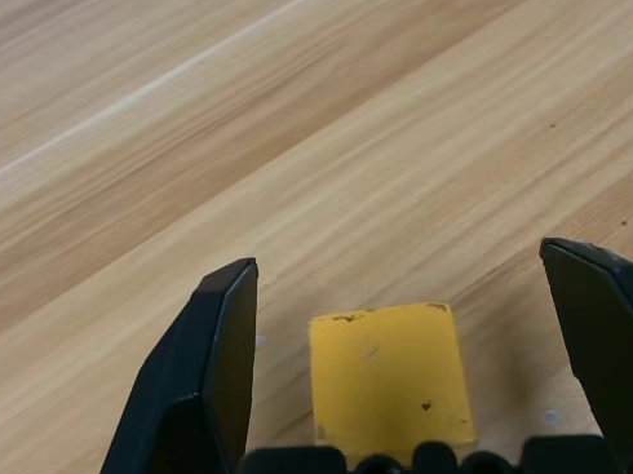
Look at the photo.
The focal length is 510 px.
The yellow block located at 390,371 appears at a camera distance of 13 cm.
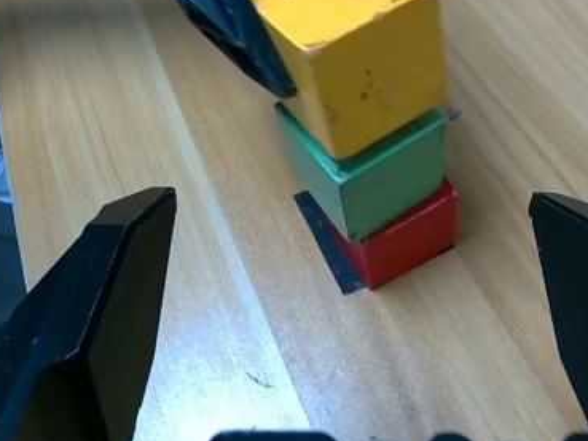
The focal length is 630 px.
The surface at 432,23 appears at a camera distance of 17 cm.
